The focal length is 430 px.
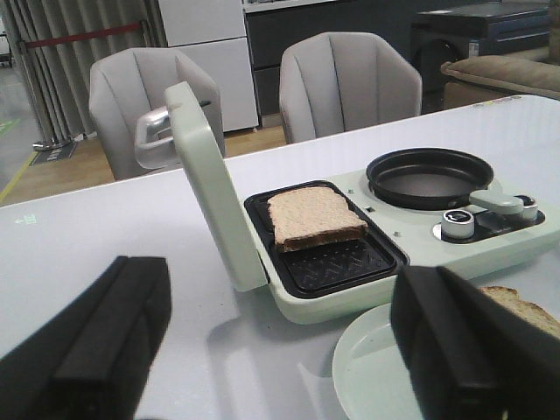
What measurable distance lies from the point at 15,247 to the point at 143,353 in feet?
2.398

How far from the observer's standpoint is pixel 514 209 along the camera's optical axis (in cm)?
44.9

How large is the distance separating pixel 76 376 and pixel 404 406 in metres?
0.358

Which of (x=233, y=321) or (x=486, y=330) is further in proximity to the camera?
(x=233, y=321)

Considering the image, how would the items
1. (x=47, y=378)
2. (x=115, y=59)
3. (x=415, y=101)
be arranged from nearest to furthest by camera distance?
(x=47, y=378) < (x=415, y=101) < (x=115, y=59)

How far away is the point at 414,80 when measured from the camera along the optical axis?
4.515ft

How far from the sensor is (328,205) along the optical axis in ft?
1.777

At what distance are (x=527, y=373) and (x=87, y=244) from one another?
700mm

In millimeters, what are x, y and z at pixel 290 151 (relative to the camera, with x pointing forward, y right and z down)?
(937, 22, -85)

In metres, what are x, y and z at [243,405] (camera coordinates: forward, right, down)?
(0.389, -0.033, 0.193)

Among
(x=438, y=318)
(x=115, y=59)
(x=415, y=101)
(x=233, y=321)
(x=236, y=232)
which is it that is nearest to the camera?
(x=438, y=318)

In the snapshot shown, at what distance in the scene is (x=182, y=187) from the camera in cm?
82.9

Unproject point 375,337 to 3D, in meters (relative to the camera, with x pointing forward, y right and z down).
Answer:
(0.428, 0.094, 0.146)

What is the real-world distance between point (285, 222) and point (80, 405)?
1.465ft

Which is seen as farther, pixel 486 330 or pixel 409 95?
pixel 409 95

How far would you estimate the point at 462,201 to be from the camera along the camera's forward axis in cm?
53.1

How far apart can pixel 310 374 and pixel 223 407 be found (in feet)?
0.277

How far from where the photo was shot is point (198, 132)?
0.335 meters

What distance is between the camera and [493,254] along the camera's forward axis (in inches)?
18.02

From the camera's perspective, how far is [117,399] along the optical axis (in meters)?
0.076

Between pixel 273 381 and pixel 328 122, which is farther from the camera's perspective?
pixel 328 122

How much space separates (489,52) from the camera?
6.344ft

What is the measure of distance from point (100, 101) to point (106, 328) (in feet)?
5.274
